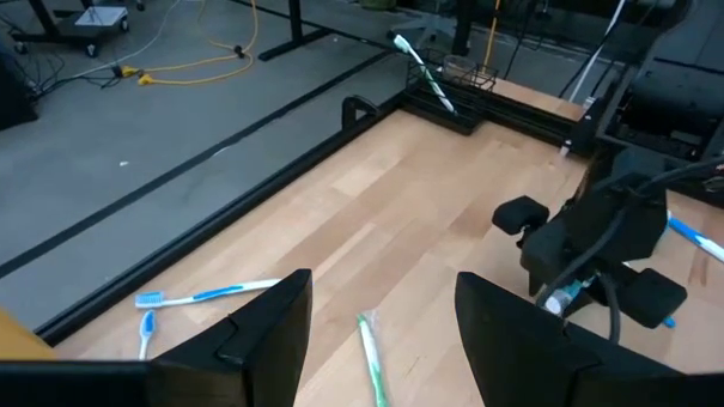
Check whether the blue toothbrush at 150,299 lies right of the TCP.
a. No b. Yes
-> a. No
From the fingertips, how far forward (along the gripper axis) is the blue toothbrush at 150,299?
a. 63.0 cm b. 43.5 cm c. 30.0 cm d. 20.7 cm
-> c. 30.0 cm
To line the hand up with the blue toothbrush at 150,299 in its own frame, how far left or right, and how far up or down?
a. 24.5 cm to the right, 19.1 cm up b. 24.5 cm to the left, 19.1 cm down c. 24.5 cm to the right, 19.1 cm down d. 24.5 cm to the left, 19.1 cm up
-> b. 24.5 cm to the left, 19.1 cm down
